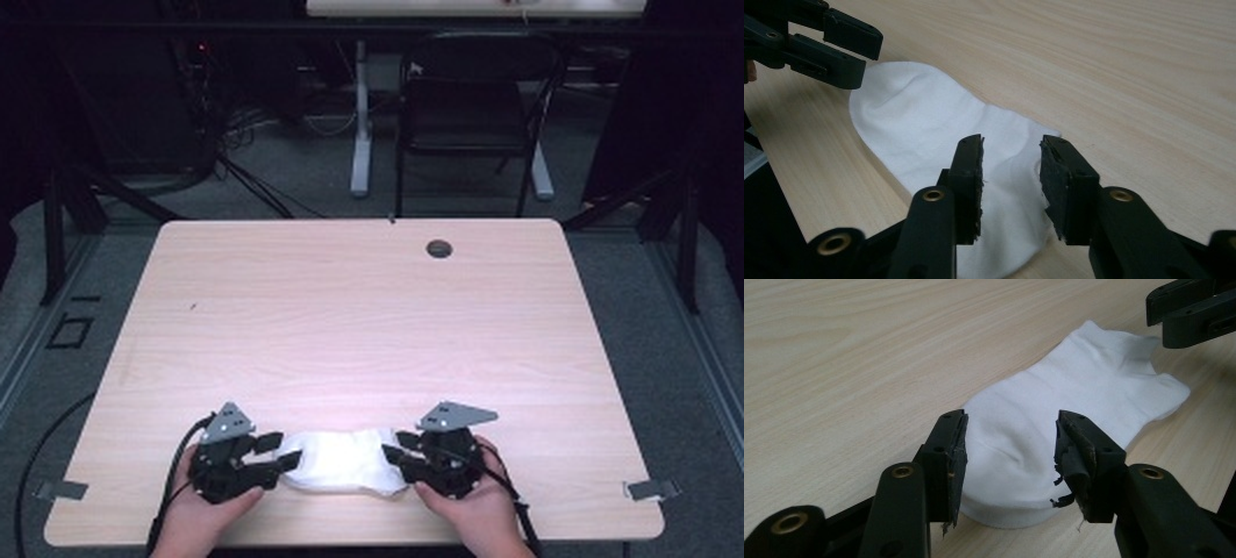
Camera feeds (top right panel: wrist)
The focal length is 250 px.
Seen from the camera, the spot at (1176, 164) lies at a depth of 137 mm.
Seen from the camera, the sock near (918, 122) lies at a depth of 187 mm.
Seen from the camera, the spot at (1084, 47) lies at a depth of 200 mm.
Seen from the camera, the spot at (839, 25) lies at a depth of 179 mm.
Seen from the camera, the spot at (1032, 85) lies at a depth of 188 mm.
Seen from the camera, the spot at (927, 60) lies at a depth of 229 mm.
